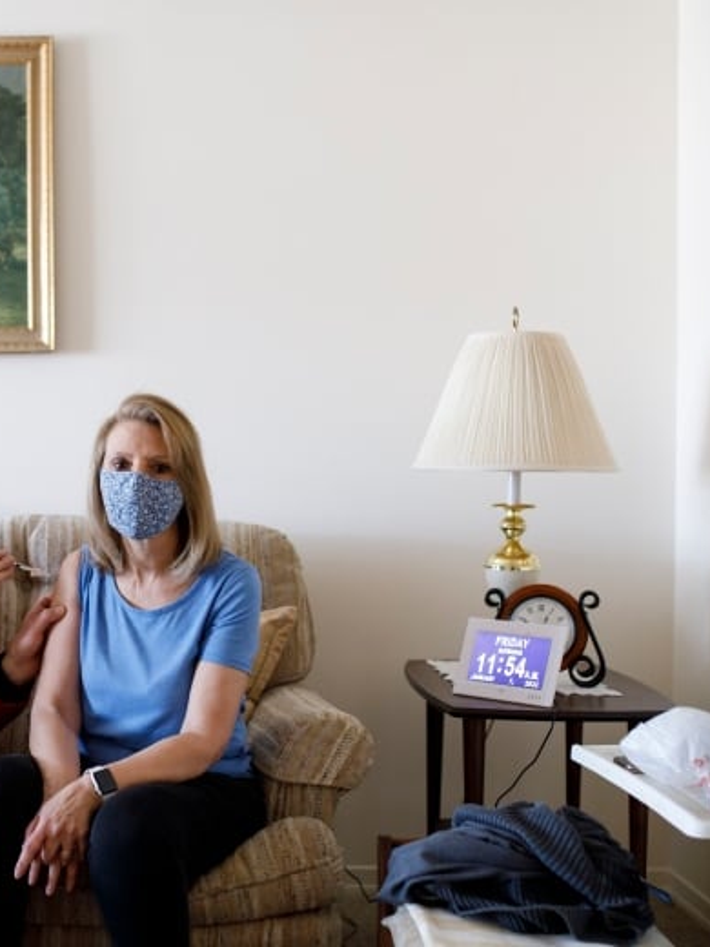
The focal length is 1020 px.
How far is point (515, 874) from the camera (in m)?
1.306
